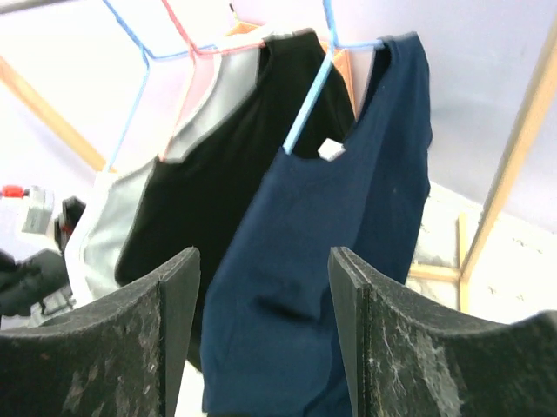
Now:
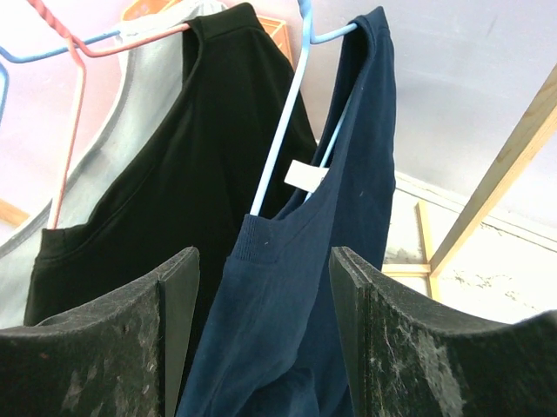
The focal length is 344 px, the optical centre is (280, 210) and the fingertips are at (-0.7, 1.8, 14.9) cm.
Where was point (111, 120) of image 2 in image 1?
[204, 105]
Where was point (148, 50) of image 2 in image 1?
[234, 60]
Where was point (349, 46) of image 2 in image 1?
[380, 59]
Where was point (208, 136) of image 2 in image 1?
[269, 124]
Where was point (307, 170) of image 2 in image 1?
[335, 146]
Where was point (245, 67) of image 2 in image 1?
[303, 76]
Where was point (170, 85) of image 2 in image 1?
[246, 87]
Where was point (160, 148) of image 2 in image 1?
[233, 125]
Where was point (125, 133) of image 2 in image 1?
[212, 116]
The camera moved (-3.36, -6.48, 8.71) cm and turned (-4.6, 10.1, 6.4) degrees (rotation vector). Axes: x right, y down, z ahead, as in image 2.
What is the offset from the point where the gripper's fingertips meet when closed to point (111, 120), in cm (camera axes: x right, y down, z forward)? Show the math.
Same point in image 1: (204, 105)
Lens distortion: small
Without the rotation = (204, 105) rotated by (4.6, -10.1, -6.4) degrees = (120, 80)
Parallax in y = 80 - 120 = -40 px
Pixels from centre = 80 - 210 = -130 px
Depth = (focal length × move down - pixels from centre × move ahead) / parallax = (344 × (-6.48) - (-130) × 8.71) / (-40) = (-2229.12 - (-1132.3)) / (-40) = -1096.82 / (-40) = 27.4 cm
Right of the camera = (x - centre x) × depth / focal length = (111 - 280) × 27.4 / 344 = -13.5 cm
Down from the camera = (y - centre y) × depth / focal length = (120 - 210) × 27.4 / 344 = -7.2 cm
Offset = (right, down, depth) - fingertips = (-13.5, -7.2, 27.4) - (-0.7, 1.8, 14.9) = (-12.8, -9.0, 12.5) cm
Between the fingers? no
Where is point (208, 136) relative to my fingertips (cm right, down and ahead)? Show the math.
Same point in image 1: (269, 124)
Lens distortion: small
Without the rotation = (269, 124) rotated by (4.6, -10.1, -6.4) degrees = (195, 97)
Parallax in y = 97 - 136 = -39 px
Pixels from centre = 97 - 210 = -113 px
Depth = (focal length × move down - pixels from centre × move ahead) / parallax = (344 × (-6.48) - (-113) × 8.71) / (-39) = (-2229.12 - (-984.23)) / (-39) = -1244.89 / (-39) = 31.9 cm
Right of the camera = (x - centre x) × depth / focal length = (208 - 280) × 31.9 / 344 = -6.7 cm
Down from the camera = (y - centre y) × depth / focal length = (136 - 210) × 31.9 / 344 = -6.9 cm
Offset = (right, down, depth) - fingertips = (-6.7, -6.9, 31.9) - (-0.7, 1.8, 14.9) = (-6.0, -8.7, 17.0) cm
Between the fingers? no
